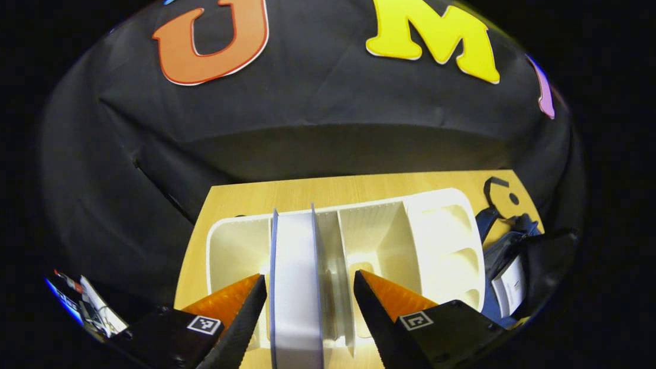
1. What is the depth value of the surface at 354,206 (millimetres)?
206
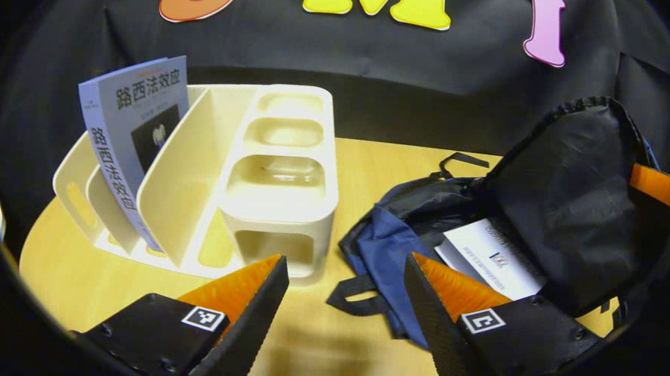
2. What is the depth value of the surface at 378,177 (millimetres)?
472
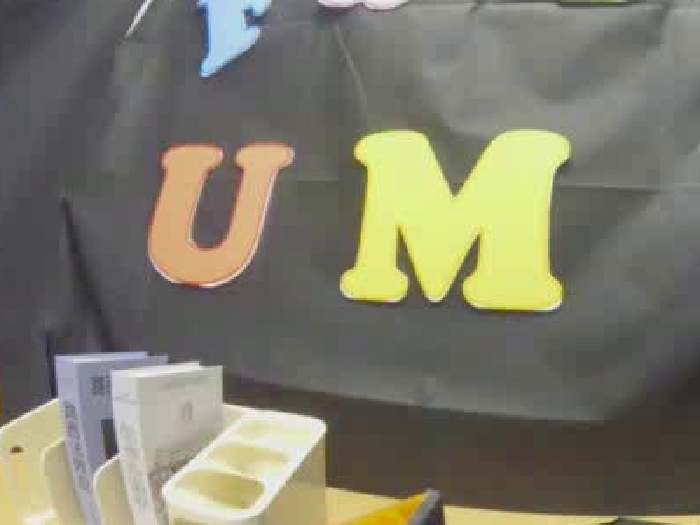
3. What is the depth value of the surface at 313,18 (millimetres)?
1130
